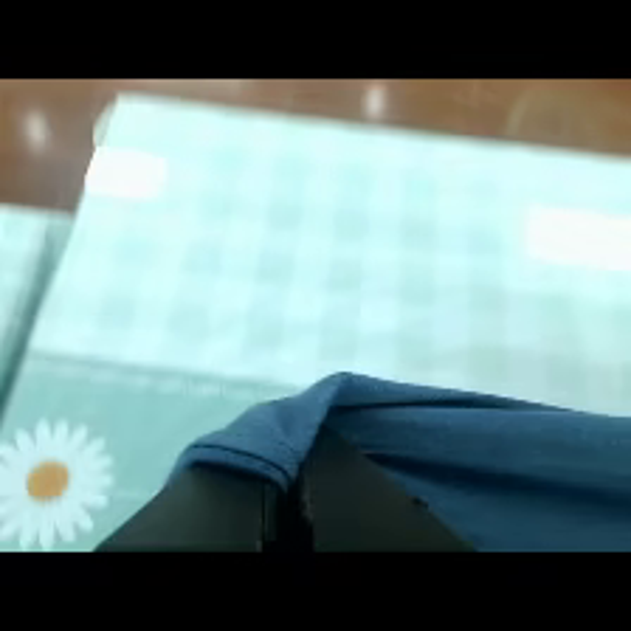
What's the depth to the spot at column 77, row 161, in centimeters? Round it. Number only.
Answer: 75
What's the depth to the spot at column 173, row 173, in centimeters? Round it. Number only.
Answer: 74
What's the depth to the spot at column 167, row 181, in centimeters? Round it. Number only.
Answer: 74
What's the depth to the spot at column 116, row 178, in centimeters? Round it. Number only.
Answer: 73
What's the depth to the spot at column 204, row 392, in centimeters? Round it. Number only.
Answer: 63
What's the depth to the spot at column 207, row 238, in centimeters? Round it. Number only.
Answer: 71
